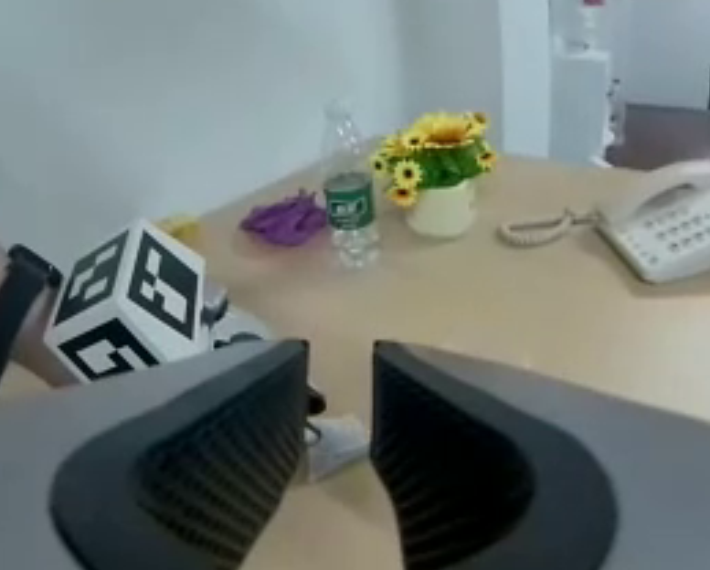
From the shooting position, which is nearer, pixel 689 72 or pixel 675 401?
pixel 675 401

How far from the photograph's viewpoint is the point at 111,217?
644mm

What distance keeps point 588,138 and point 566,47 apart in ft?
1.37

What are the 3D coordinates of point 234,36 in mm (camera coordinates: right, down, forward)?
(-237, -463, 674)

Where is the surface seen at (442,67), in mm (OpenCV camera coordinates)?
(275, -643, 1113)

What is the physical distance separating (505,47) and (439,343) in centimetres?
98.3

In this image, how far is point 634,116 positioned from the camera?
3.52 m

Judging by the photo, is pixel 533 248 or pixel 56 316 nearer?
pixel 56 316

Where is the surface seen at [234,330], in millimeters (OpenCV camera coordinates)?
(-88, 35, 309)

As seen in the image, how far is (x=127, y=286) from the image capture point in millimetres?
204

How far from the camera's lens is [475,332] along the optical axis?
45.0cm

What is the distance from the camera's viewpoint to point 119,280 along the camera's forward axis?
20.2cm

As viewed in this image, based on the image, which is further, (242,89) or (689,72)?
(689,72)

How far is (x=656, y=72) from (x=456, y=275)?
19.050ft

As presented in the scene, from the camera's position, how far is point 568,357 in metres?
0.40

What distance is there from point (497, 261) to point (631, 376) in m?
0.23

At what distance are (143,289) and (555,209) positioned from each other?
24.26 inches

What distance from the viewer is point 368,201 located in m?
0.53

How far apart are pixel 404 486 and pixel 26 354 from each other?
0.26 metres

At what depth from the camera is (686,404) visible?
327 millimetres

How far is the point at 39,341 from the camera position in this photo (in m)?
0.23

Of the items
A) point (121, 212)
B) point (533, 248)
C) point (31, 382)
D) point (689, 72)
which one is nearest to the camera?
point (31, 382)

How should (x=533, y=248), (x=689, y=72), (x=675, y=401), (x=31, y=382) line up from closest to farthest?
(x=675, y=401) → (x=31, y=382) → (x=533, y=248) → (x=689, y=72)
